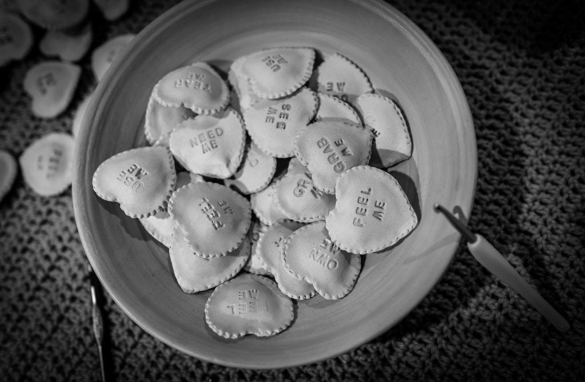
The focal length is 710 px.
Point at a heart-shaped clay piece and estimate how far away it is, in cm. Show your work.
Location: (369, 211)
Endpoints: (360, 254), (379, 169)
Apparent span = √((379 − 360)² + (254 − 169)²) = 87 px
True span ≈ 6.5 cm
Distance = focal length × true span / apparent span = 710 × 6.5 / 87 = 53.0 cm
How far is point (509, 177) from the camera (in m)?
0.618
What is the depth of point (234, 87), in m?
0.597
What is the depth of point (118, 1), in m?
0.726
